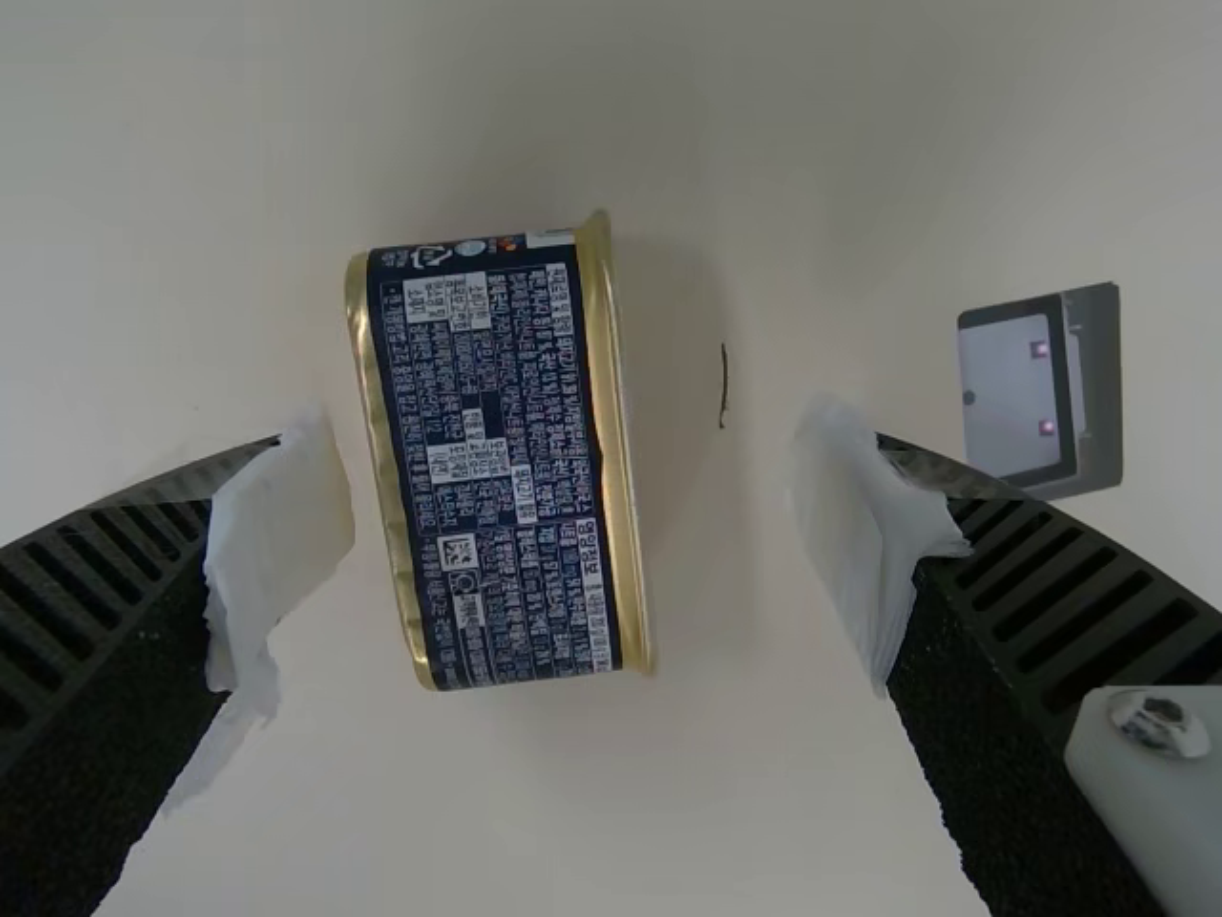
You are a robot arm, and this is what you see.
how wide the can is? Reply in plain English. About 1.9 in across.
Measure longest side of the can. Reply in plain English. Roughly 3.5 in at its longest.
